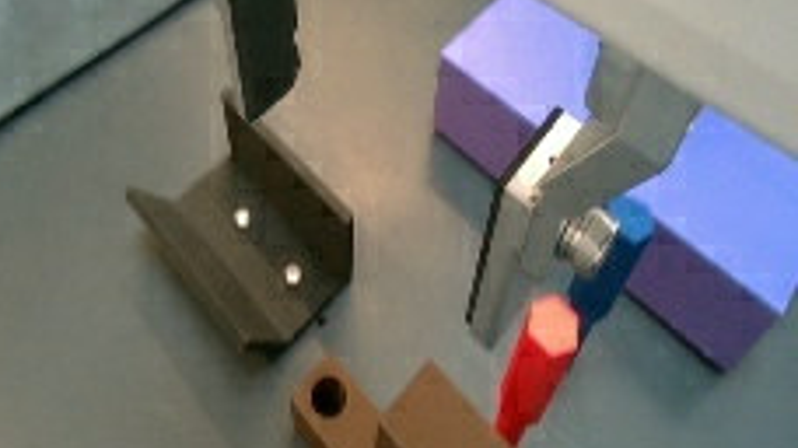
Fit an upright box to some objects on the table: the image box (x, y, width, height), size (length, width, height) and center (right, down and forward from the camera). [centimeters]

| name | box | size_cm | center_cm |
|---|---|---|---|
| black metal bracket | [126, 94, 228, 260] | [11.9, 8.6, 4.7] | [-10.0, 1.7, 33.9] |

